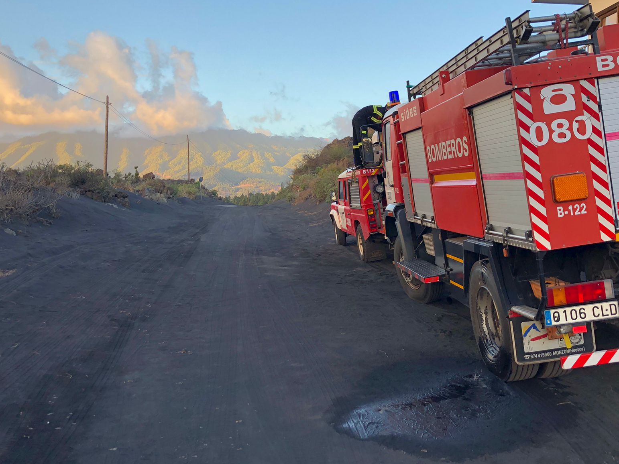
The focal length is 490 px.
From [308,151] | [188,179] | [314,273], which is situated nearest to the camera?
[314,273]

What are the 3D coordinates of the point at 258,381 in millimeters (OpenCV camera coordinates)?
(-538, 1560, 5249)

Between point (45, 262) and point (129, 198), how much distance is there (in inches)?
723

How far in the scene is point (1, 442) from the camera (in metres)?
4.03

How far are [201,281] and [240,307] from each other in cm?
244

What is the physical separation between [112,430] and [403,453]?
7.97 ft

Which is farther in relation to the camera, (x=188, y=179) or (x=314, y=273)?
(x=188, y=179)

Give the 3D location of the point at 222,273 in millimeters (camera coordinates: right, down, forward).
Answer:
(-2019, 951, 11395)

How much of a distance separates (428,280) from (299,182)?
1432 inches

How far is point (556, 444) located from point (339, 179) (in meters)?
11.1

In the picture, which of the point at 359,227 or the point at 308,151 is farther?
the point at 308,151

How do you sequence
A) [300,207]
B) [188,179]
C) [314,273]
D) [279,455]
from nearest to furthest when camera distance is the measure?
[279,455] → [314,273] → [300,207] → [188,179]

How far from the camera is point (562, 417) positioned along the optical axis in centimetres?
418

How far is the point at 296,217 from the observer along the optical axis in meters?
28.6

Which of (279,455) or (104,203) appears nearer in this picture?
(279,455)

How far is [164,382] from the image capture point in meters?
5.28

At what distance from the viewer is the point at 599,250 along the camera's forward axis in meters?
4.40

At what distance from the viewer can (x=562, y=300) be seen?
413cm

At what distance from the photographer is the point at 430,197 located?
22.3ft

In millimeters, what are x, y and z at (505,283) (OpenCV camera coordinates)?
(1828, 470, 4723)

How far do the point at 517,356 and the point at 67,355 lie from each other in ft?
16.5

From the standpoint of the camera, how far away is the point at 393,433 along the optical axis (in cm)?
409

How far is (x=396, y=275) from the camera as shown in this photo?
10.6 m
